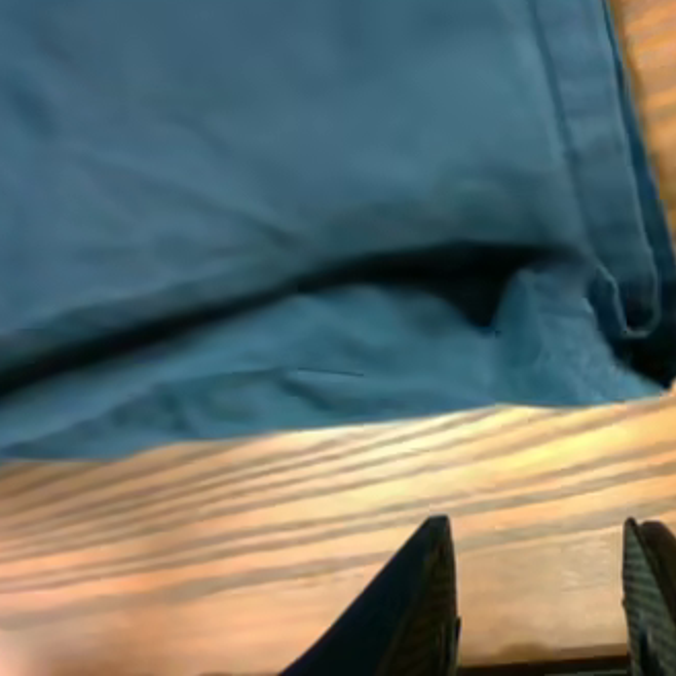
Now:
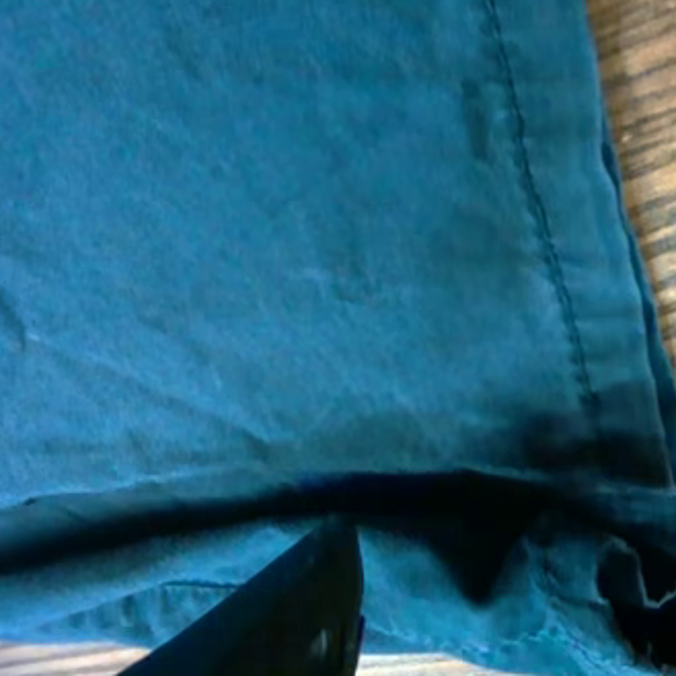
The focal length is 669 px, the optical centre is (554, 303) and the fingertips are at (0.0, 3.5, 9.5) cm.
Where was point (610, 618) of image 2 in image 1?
[597, 324]
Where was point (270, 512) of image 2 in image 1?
[296, 289]
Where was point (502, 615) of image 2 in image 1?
[506, 343]
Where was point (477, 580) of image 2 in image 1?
[481, 314]
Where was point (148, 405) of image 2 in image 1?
[178, 205]
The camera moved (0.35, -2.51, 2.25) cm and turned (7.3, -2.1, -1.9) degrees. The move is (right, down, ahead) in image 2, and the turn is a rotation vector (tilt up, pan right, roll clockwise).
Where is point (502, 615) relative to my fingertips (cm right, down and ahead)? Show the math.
Match in image 1: (506, 343)
Lens distortion: small
Corrected for the turn = (506, 343) rotated by (-7.3, 2.1, 1.9) degrees = (527, 428)
Shift in y = 428 - 615 = -187 px
Pixels from centre = 428 - 303 = 125 px
Depth = (focal length * move down - pixels from centre * move ahead) / shift = (669 * (-2.51) - 125 * 2.25) / (-187) = (-1679.19 - 281.25) / (-187) = -1960.44 / (-187) = 10.5 cm
Right of the camera = (x - centre x) * depth / focal length = (502 - 554) * 10.5 / 669 = -0.8 cm
Down from the camera = (y - centre y) * depth / focal length = (615 - 303) * 10.5 / 669 = 4.9 cm
Offset = (right, down, depth) - fingertips = (-0.8, 4.9, 10.5) - (0.0, 3.5, 9.5) = (-0.8, 1.4, 1.0) cm
Between the fingers? maybe
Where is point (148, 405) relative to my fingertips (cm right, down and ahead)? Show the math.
Match in image 1: (178, 205)
Lens distortion: small
Corrected for the turn = (178, 205) rotated by (-7.3, 2.1, 1.9) degrees = (216, 280)
Shift in y = 280 - 405 = -125 px
Pixels from centre = 280 - 303 = -23 px
Depth = (focal length * move down - pixels from centre * move ahead) / shift = (669 * (-2.51) - (-23) * 2.25) / (-125) = (-1679.19 - (-51.75)) / (-125) = -1627.44 / (-125) = 13.0 cm
Right of the camera = (x - centre x) * depth / focal length = (148 - 554) * 13.0 / 669 = -7.9 cm
Down from the camera = (y - centre y) * depth / focal length = (405 - 303) * 13.0 / 669 = 2.0 cm
Offset = (right, down, depth) - fingertips = (-7.9, 2.0, 13.0) - (0.0, 3.5, 9.5) = (-7.9, -1.5, 3.5) cm
Between the fingers? no
